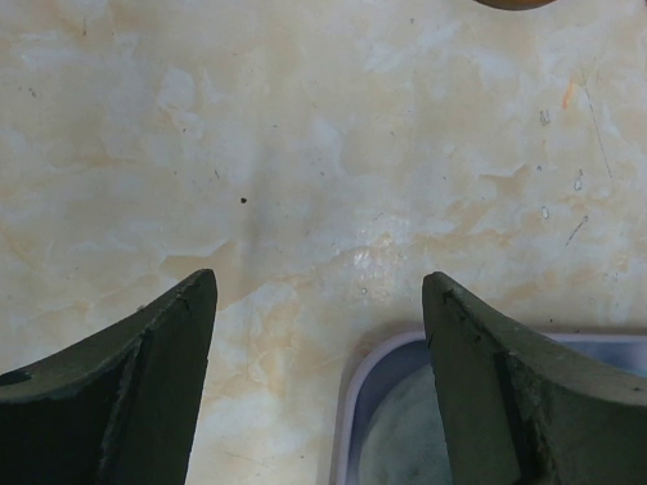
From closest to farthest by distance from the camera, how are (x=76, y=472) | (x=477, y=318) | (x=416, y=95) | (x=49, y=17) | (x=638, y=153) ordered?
(x=76, y=472) → (x=477, y=318) → (x=49, y=17) → (x=416, y=95) → (x=638, y=153)

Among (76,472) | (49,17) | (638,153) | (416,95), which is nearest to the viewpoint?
(76,472)

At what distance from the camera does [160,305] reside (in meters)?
0.12

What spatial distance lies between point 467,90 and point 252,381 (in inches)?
6.52

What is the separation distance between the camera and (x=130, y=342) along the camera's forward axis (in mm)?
93

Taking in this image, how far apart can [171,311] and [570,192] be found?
219 mm

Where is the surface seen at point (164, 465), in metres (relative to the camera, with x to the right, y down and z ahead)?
(-0.033, 0.046, 0.105)

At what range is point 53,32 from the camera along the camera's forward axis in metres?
0.18

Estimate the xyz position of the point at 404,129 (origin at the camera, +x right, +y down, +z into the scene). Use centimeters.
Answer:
(3.7, -5.2, 22.8)

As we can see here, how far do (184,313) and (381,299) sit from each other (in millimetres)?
131

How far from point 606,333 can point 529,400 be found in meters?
0.23

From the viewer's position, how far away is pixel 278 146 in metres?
0.21

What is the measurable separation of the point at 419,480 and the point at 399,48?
174 mm

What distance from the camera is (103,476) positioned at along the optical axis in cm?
7.6

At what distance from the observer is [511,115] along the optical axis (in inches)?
9.49

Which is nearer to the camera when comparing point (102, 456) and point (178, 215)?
point (102, 456)

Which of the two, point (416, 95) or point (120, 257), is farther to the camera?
point (416, 95)

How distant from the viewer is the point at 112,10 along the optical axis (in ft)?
0.62

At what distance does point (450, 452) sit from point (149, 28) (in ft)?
0.60

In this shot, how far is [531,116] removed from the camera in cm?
24.4

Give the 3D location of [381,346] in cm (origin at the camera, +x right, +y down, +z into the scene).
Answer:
(2.6, 4.6, 22.8)

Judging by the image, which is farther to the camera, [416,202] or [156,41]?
[416,202]

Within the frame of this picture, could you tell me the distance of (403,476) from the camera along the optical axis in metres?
0.18
